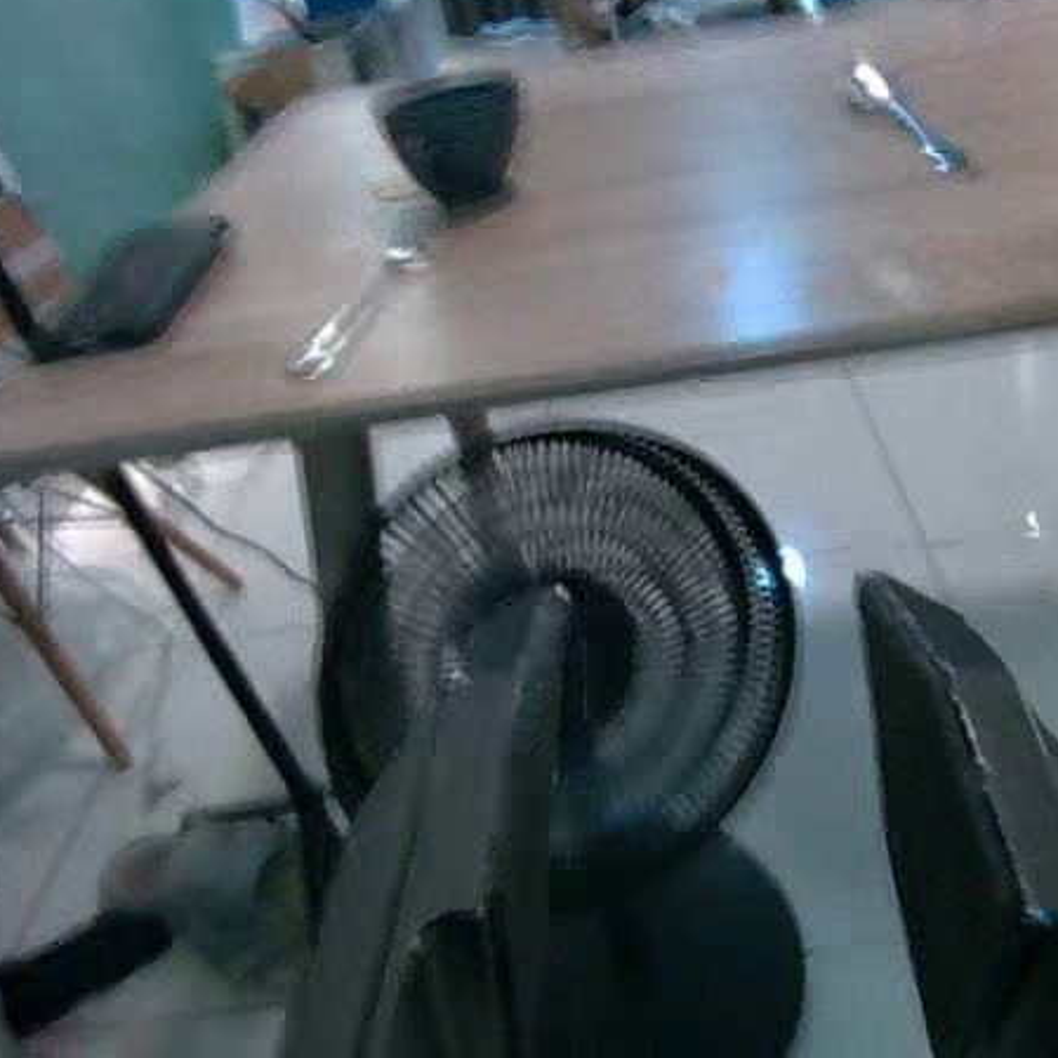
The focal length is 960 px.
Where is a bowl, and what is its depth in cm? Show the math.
Position in the image: (448, 126)
Opposite edges: (448, 76), (448, 208)
Size in the image = 208 - 76 = 132 px
Actual size: about 8.0 cm
Distance from the camera = focal length * actual size / size in the image = 960 * 8.0 / 132 = 58.2 cm
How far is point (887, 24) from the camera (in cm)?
83.9
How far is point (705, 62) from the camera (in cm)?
83.5
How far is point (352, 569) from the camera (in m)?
0.57
